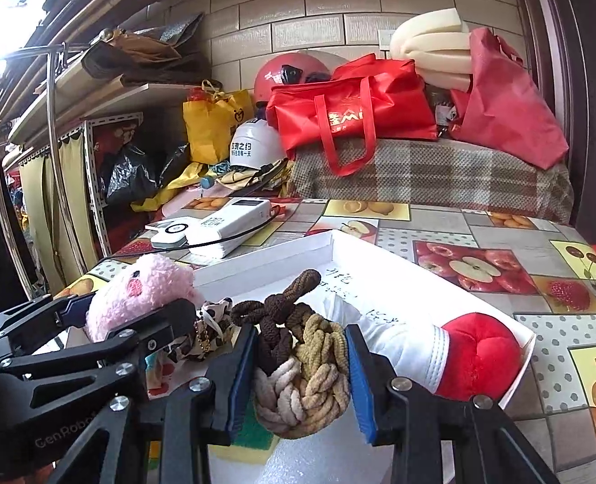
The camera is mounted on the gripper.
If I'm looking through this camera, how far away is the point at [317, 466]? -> In camera coordinates, the point at [317, 466] has a depth of 0.117 m.
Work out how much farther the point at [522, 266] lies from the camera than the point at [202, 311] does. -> The depth of the point at [522, 266] exceeds that of the point at [202, 311] by 0.093 m.
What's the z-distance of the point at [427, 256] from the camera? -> The point at [427, 256] appears at a camera distance of 0.333 m.
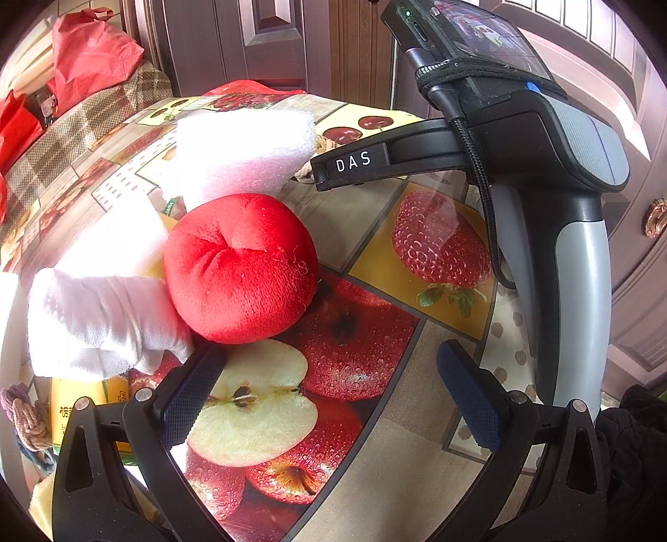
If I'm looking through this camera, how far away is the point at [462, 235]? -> In camera coordinates, the point at [462, 235] has a depth of 0.153 m.
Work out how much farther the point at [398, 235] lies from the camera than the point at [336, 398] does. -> The depth of the point at [398, 235] exceeds that of the point at [336, 398] by 0.051 m.
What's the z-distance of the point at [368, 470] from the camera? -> The point at [368, 470] appears at a camera distance of 0.082 m.
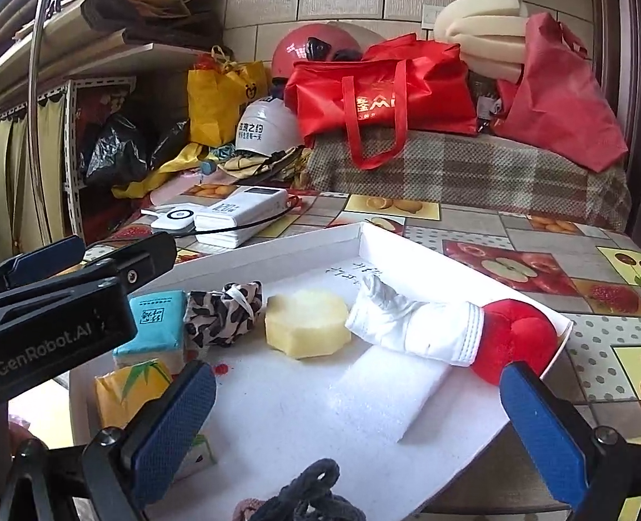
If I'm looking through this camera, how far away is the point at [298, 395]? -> In camera coordinates, the point at [298, 395] has a depth of 0.203 m.
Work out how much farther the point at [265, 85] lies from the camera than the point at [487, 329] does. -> The depth of the point at [265, 85] exceeds that of the point at [487, 329] by 0.746 m.
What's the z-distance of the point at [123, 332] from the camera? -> The point at [123, 332] appears at a camera distance of 0.088 m.
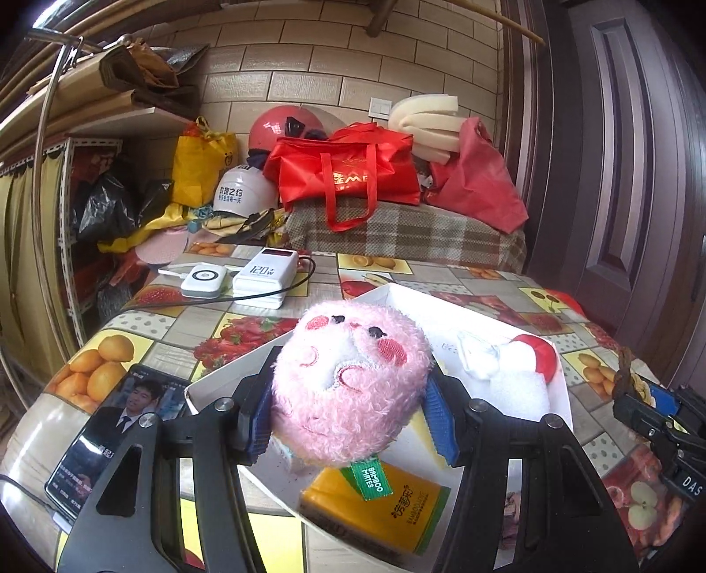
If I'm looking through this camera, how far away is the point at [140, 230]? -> In camera coordinates, the point at [140, 230] has a depth of 0.648 m.
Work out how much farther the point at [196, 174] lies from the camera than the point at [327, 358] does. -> The depth of the point at [196, 174] exceeds that of the point at [327, 358] by 0.569 m.
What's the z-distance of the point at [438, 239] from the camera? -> The point at [438, 239] appears at a camera distance of 0.727 m.
